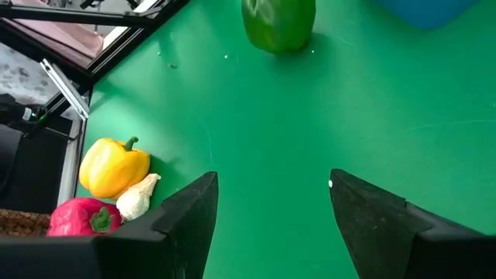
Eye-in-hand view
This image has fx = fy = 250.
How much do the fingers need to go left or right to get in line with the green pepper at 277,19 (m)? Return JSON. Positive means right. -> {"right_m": 0.021}
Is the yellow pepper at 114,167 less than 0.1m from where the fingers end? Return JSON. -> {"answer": false}
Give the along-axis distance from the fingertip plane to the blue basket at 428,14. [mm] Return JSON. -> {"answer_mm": 150}
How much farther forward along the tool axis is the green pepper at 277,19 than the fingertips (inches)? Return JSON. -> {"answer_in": 7.8}
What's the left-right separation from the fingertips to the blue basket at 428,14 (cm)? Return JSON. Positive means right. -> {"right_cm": 14.9}
